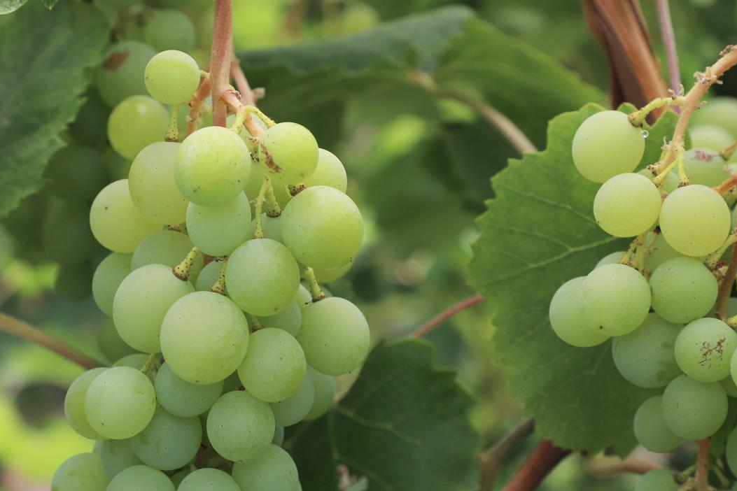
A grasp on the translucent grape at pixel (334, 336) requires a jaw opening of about 15 millimeters.
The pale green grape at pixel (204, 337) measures 17 millimeters across.
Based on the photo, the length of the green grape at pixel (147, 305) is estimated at 16 millimeters.
